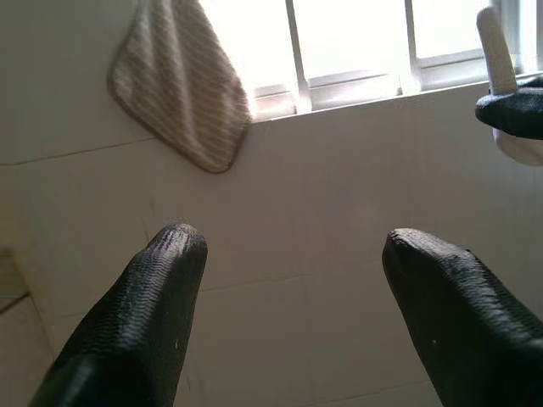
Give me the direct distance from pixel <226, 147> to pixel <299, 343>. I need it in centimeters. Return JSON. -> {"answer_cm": 31.9}
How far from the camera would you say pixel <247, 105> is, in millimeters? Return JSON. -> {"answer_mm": 461}
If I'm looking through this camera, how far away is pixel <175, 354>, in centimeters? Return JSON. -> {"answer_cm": 7.3}
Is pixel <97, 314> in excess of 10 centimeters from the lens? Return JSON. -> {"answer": false}
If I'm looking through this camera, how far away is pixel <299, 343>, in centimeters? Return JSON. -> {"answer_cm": 53.1}
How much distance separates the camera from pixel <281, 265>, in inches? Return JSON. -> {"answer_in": 19.7}
